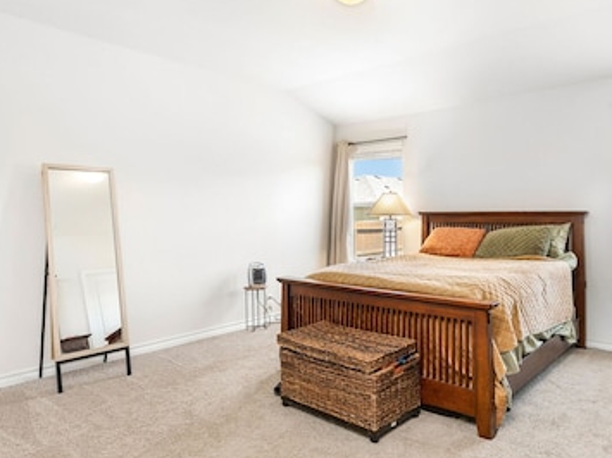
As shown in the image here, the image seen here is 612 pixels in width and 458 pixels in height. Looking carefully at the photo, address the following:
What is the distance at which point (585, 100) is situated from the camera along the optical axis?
3.79 m

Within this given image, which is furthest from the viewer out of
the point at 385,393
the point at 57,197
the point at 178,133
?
the point at 178,133

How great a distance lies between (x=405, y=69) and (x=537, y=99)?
3.99 feet

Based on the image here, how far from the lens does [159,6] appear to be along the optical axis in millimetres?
3281

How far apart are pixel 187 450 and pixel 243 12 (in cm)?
285

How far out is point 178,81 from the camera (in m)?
4.17

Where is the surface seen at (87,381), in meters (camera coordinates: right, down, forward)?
(-1.51, 1.06, 3.38)

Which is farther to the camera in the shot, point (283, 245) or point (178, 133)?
point (283, 245)

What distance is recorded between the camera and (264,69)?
14.4 ft

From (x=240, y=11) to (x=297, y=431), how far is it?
2814 mm

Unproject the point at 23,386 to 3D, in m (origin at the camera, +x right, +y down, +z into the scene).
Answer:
(-1.88, 1.06, 3.30)

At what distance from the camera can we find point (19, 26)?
3317 mm

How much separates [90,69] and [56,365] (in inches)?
85.9

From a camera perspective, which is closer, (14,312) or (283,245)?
(14,312)

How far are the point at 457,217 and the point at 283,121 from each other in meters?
2.12

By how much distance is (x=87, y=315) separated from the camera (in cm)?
355

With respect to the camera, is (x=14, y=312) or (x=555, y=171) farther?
(x=555, y=171)

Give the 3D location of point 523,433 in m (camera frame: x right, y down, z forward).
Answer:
(1.13, 1.05, 2.36)

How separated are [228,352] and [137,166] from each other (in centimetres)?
172

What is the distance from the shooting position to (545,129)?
4014 mm

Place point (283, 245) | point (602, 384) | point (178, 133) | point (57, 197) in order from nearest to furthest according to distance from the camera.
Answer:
point (602, 384), point (57, 197), point (178, 133), point (283, 245)

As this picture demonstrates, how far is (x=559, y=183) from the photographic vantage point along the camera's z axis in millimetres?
3956

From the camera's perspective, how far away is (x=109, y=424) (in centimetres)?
268
